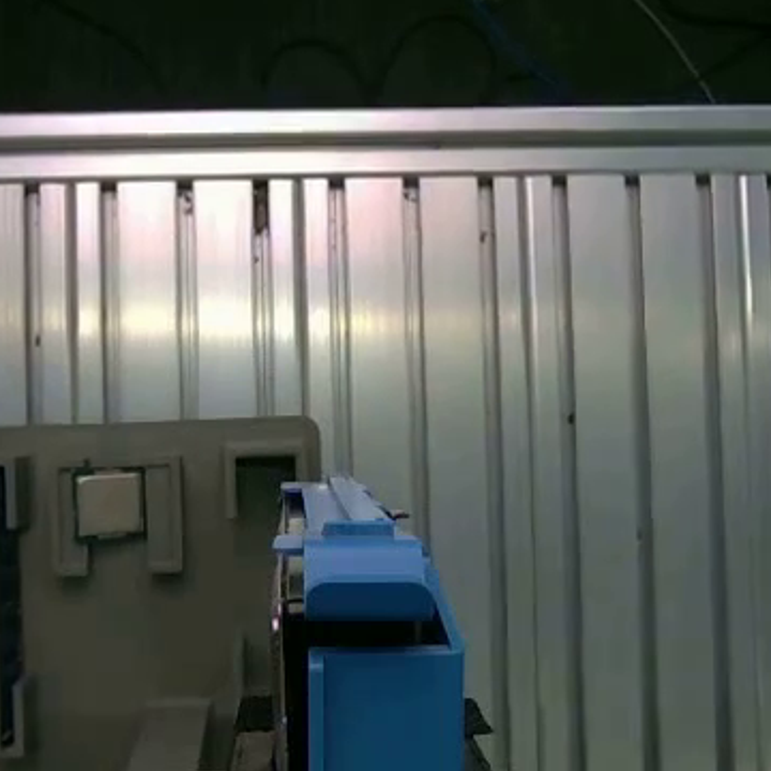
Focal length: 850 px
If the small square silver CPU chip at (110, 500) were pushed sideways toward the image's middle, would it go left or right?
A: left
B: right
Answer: B
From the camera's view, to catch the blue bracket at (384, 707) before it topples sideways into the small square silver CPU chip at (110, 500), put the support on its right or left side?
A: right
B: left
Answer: B
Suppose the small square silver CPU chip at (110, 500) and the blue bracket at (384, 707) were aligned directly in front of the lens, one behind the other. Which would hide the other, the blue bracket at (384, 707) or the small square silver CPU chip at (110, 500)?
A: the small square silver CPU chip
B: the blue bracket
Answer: B
